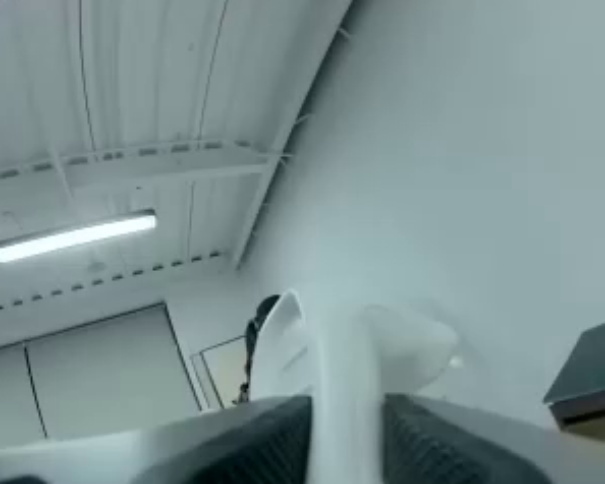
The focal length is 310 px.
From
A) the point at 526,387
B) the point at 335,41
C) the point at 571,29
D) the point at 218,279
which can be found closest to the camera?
the point at 571,29

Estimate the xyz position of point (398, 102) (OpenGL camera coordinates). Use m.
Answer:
(0.467, 0.706, -1.413)

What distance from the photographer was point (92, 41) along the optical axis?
1237mm

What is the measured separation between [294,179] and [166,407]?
2.616 metres

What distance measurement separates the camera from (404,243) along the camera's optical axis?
1.564 metres

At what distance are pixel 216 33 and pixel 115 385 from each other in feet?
10.739

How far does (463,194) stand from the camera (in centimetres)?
120.5

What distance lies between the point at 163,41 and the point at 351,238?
5.135ft

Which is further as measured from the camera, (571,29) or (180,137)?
(180,137)

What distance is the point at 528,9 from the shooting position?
2.536 ft

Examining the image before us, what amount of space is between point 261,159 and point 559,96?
198.7 cm

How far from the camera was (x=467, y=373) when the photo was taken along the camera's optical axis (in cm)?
133.4

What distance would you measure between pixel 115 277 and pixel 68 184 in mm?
1776

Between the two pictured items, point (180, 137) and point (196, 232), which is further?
point (196, 232)

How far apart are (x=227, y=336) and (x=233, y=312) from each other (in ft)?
0.981

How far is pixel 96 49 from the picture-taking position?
4.213 feet

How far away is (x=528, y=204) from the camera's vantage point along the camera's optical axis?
0.965 m

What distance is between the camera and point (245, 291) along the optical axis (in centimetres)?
367.1

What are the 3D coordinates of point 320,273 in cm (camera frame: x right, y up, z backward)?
(13.7, -24.3, -234.4)

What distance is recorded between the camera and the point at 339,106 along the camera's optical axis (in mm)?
1801

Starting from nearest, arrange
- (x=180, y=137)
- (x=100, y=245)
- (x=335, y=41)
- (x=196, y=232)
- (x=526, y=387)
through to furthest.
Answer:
(x=526, y=387), (x=335, y=41), (x=180, y=137), (x=100, y=245), (x=196, y=232)

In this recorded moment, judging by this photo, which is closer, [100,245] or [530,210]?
[530,210]

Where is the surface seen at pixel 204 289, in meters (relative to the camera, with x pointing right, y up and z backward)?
(-1.147, -0.556, -3.569)
